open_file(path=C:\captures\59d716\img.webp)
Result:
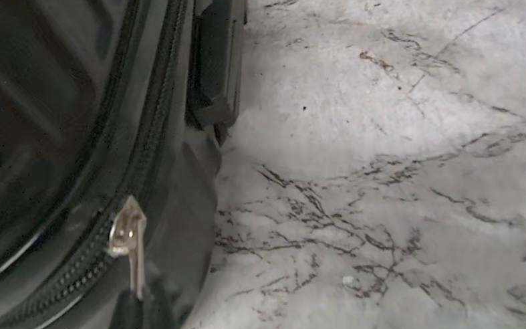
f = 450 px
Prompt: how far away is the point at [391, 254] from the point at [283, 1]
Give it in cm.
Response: Close to 15.8 centimeters.

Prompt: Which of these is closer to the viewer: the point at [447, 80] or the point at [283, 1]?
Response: The point at [447, 80] is in front.

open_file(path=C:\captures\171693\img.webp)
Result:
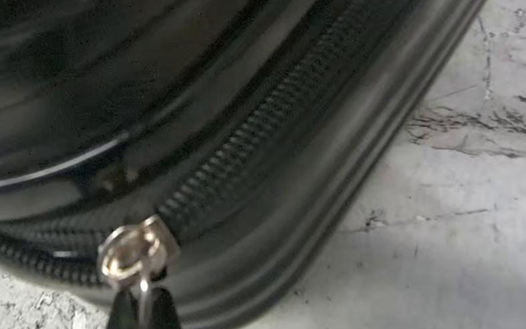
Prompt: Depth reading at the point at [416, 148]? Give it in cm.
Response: It's roughly 21.9 centimeters from the lens.

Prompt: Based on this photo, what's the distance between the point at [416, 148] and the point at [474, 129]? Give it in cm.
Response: About 2.4 centimeters.

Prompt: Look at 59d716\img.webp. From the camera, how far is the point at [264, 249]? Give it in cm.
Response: The point at [264, 249] sits about 23.3 centimeters away.

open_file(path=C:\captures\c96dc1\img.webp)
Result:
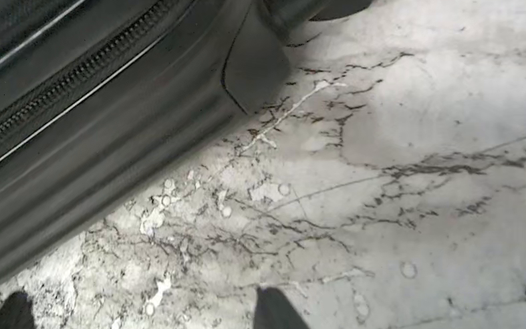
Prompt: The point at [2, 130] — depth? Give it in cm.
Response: 12.5 centimeters from the camera.

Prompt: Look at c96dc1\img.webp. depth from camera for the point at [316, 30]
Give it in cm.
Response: Close to 24.1 centimeters.

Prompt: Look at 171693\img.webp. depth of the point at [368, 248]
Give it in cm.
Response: Around 20.3 centimeters.

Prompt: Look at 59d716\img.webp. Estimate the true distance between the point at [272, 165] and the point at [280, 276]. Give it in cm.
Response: ~5.2 centimeters

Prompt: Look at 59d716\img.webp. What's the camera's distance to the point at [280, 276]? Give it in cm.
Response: Maybe 22.8 centimeters.

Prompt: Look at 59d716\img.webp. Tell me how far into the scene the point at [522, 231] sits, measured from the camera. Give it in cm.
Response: Roughly 22.1 centimeters.

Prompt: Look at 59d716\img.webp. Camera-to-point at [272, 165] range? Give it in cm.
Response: Depth: 25.1 centimeters.

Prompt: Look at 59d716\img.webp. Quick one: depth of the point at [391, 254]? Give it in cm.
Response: 22.5 centimeters from the camera.

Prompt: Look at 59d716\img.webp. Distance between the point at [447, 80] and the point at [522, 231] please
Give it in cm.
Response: About 7.2 centimeters, straight-line.

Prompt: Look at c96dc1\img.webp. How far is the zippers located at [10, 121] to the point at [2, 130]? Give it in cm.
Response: It comes to 0.4 centimeters.

